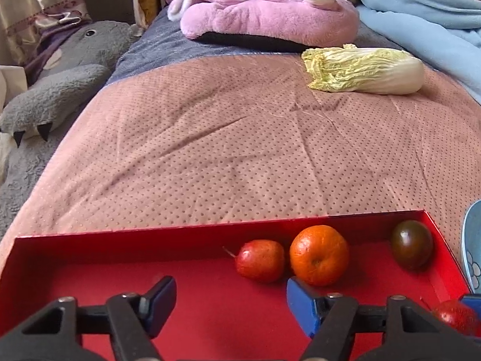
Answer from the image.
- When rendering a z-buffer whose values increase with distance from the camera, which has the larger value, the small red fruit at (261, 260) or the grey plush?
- The grey plush
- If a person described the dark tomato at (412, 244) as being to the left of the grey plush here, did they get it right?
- No
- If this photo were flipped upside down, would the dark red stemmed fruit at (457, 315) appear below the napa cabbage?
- No
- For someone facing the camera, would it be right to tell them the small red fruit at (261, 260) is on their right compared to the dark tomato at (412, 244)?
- Yes
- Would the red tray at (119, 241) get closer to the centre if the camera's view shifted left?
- Yes
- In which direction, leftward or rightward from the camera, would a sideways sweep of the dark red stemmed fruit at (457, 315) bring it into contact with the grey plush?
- Leftward
